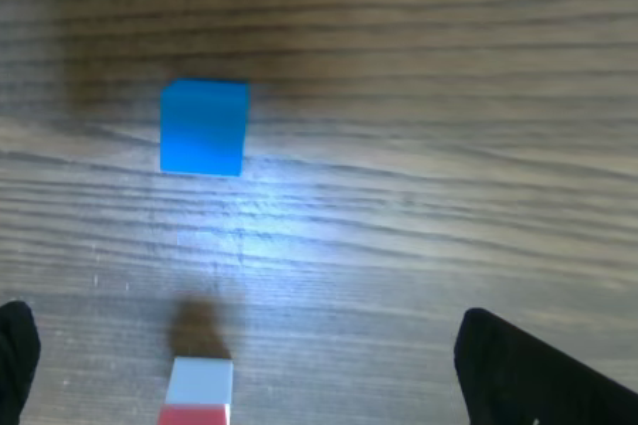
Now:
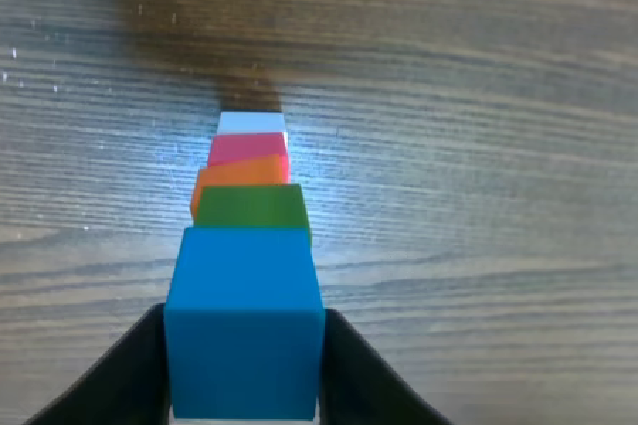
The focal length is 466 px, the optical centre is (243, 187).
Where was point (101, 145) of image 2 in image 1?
[63, 382]
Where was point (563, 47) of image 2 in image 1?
[493, 307]
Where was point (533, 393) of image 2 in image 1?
out of view
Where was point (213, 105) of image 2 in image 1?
[167, 352]
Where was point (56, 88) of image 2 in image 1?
hidden
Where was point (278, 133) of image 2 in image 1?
[217, 417]
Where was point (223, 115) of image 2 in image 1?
[174, 370]
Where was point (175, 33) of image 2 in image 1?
[129, 296]
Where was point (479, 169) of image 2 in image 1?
[423, 403]
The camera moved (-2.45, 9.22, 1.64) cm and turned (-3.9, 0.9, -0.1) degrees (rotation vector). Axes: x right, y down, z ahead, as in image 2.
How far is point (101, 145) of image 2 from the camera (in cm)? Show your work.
In image 1: (63, 382)
Lens distortion: small
Without the rotation = (63, 382) rotated by (3.9, -0.9, 0.1) degrees = (59, 346)
Parallax in y = 346 - 145 = 201 px
Pixels from centre = 346 - 187 = 159 px
Depth = (focal length * move down - pixels from centre * move ahead) / parallax = (466 * 9.22 - 159 * 1.64) / 201 = (4296.52 - 260.76) / 201 = 4035.76 / 201 = 20.1 cm
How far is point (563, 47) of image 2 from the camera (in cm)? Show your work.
In image 1: (493, 307)
Lens distortion: small
Without the rotation = (493, 307) rotated by (3.9, -0.9, 0.1) degrees = (480, 273)
Parallax in y = 273 - 47 = 226 px
Pixels from centre = 273 - 187 = 86 px
Depth = (focal length * move down - pixels from centre * move ahead) / parallax = (466 * 9.22 - 86 * 1.64) / 226 = (4296.52 - 141.04) / 226 = 4155.48 / 226 = 18.4 cm
